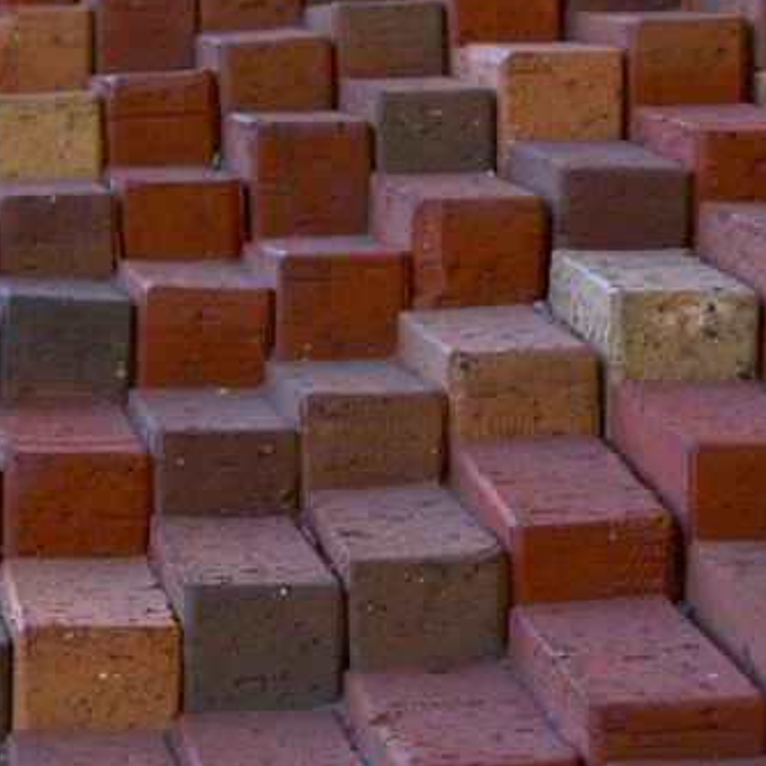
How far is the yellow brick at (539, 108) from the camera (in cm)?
370.1
